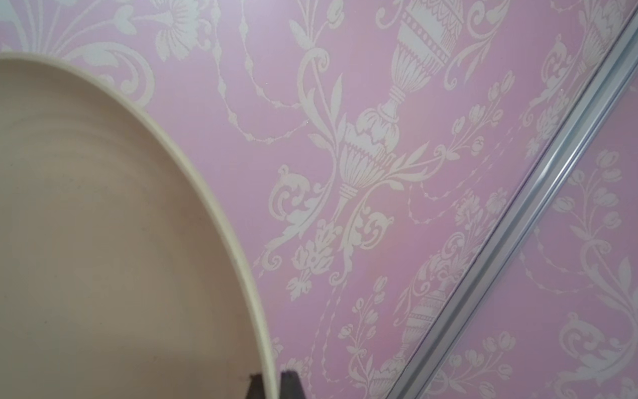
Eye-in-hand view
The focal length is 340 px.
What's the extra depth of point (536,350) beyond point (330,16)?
Around 0.242 m

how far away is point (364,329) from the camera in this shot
Around 0.488 m

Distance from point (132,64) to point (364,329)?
Around 0.420 m

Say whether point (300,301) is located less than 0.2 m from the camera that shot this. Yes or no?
No

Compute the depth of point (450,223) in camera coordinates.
Around 0.500 m

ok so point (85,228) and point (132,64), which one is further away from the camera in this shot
Point (132,64)

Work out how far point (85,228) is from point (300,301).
Around 0.304 m

